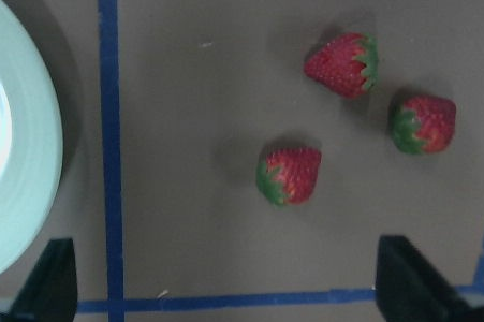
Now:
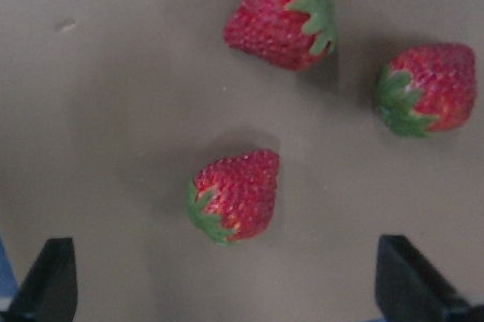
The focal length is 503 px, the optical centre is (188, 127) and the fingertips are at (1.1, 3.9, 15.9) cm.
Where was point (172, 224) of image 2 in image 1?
[238, 189]
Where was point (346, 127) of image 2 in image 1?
[366, 141]
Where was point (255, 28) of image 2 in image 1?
[330, 66]
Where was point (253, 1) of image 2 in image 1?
[332, 50]
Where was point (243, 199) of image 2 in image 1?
[299, 175]
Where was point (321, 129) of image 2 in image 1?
[350, 140]
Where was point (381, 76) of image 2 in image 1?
[396, 110]
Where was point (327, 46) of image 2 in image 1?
[371, 86]
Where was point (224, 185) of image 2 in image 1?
[288, 164]
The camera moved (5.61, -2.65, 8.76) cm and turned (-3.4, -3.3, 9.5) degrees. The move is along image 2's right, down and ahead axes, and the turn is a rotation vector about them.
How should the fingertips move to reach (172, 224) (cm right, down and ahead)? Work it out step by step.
Match in image 1: (238, 189)
Lens distortion: small
With the camera's turn undone = (238, 189) rotated by (3.4, 3.3, -9.5) degrees = (274, 148)
Shift in x = 274 − 172 = 102 px
Pixels from centre = 274 − 188 = 86 px
Depth = (focal length × move right − pixels from centre × move ahead) / shift = (503 × 5.61 − 86 × 8.76) / 102 = (2821.83 − 753.36) / 102 = 2068.47 / 102 = 20.3 cm
Right of the camera = (x − centre x) × depth / focal length = (172 − 188) × 20.3 / 503 = -0.6 cm
Down from the camera = (y − centre y) × depth / focal length = (224 − 127) × 20.3 / 503 = 3.9 cm
From the fingertips = (right, down, depth) − fingertips = (-0.6, 3.9, 20.3) − (1.1, 3.9, 15.9) = (-1.7, 0.0, 4.4) cm
Between the fingers? no
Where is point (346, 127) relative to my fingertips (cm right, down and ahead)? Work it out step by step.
Match in image 1: (366, 141)
Lens distortion: small
With the camera's turn undone = (366, 141) rotated by (3.4, 3.3, -9.5) degrees = (397, 79)
Shift in x = 397 − 346 = 51 px
Pixels from centre = 397 − 188 = 209 px
Depth = (focal length × move right − pixels from centre × move ahead) / shift = (503 × 5.61 − 209 × 8.76) / 51 = (2821.83 − 1830.84) / 51 = 990.99 / 51 = 19.4 cm
Right of the camera = (x − centre x) × depth / focal length = (346 − 188) × 19.4 / 503 = 6.1 cm
Down from the camera = (y − centre y) × depth / focal length = (127 − 127) × 19.4 / 503 = 0.0 cm
From the fingertips = (right, down, depth) − fingertips = (6.1, 0.0, 19.4) − (1.1, 3.9, 15.9) = (5.0, -3.9, 3.5) cm
Between the fingers? no
